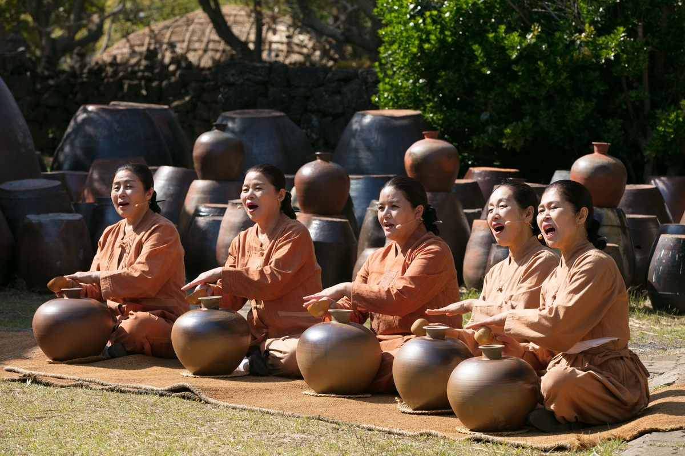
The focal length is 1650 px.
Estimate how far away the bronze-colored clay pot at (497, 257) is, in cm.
1302.3
